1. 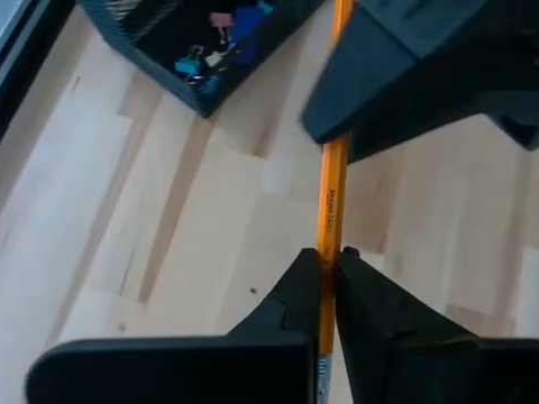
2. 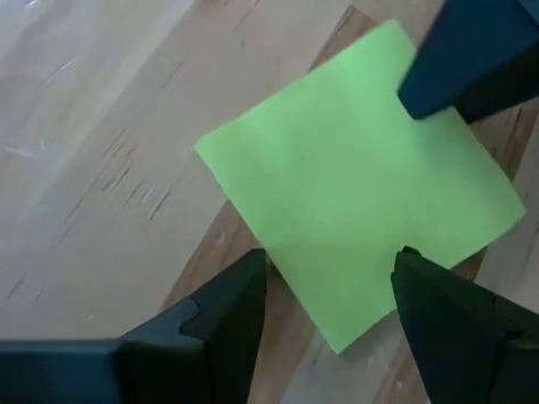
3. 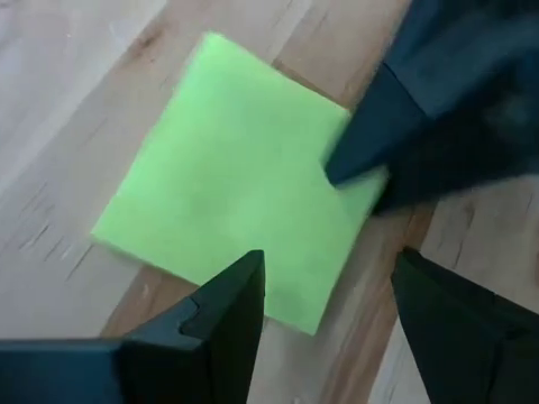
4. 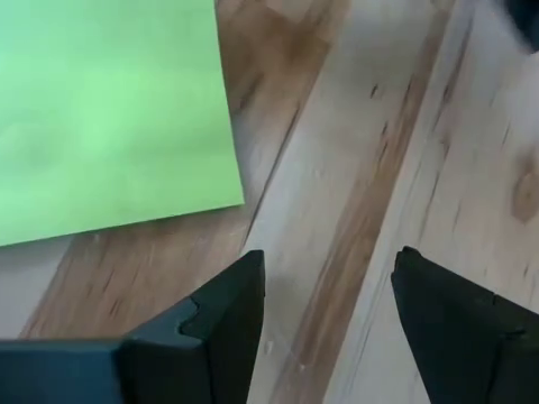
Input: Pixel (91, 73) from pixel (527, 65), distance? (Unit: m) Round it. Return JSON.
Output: {"estimate_m": 0.18}
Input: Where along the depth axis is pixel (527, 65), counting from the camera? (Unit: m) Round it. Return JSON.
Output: {"estimate_m": 0.16}
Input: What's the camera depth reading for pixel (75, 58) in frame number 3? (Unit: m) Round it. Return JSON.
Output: {"estimate_m": 0.12}
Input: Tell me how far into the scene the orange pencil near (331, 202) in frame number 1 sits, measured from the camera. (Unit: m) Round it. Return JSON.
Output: {"estimate_m": 0.10}
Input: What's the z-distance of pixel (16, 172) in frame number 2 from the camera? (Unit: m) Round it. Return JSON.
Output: {"estimate_m": 0.10}
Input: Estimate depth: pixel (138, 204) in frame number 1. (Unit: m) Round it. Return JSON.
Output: {"estimate_m": 0.24}
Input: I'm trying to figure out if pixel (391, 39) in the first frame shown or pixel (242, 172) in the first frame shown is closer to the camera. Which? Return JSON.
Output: {"estimate": "pixel (391, 39) in the first frame shown"}
